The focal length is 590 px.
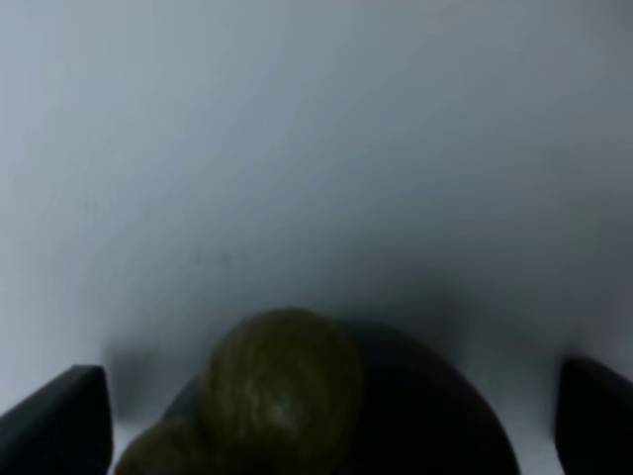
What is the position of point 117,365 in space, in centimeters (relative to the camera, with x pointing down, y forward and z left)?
(2.7, 12.9, 4.3)

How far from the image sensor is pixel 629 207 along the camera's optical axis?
118mm

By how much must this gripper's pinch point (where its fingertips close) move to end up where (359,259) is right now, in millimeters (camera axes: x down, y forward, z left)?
(-27, 3, -5)

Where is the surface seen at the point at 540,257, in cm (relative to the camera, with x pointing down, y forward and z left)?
(0.3, 12.1, -4.6)

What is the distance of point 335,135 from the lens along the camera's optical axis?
116mm

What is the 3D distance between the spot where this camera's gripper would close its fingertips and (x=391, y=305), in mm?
21

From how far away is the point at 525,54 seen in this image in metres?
0.111

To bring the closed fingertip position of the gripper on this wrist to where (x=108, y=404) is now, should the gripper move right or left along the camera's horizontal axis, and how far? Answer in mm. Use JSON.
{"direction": "left", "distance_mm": 45}

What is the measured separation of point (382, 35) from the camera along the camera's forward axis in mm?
111

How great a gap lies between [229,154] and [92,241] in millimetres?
34

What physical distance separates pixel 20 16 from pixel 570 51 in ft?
0.333

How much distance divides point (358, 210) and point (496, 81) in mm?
35

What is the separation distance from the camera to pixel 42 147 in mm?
117

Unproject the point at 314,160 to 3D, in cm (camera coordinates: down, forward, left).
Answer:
(-1.6, 11.7, 0.0)

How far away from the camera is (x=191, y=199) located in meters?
0.119

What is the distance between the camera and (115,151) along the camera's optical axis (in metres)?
0.117

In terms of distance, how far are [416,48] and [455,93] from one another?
1.1 cm

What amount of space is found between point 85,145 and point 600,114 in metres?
0.098

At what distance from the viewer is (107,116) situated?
11.5 centimetres

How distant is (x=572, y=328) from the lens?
0.125m
